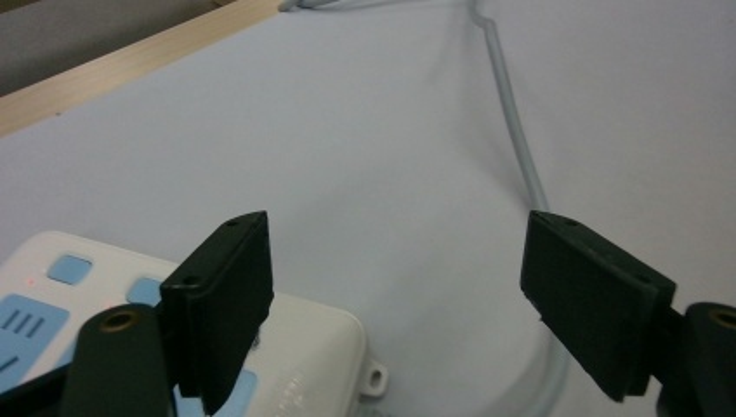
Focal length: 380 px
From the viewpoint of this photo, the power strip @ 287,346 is 14 cm away.
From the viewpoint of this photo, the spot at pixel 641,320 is 7 cm away.
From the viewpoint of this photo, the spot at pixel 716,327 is 6 cm away.
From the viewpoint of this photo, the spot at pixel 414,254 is 20 cm away.
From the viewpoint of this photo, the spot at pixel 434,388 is 16 cm away.
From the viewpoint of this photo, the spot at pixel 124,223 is 21 cm away.
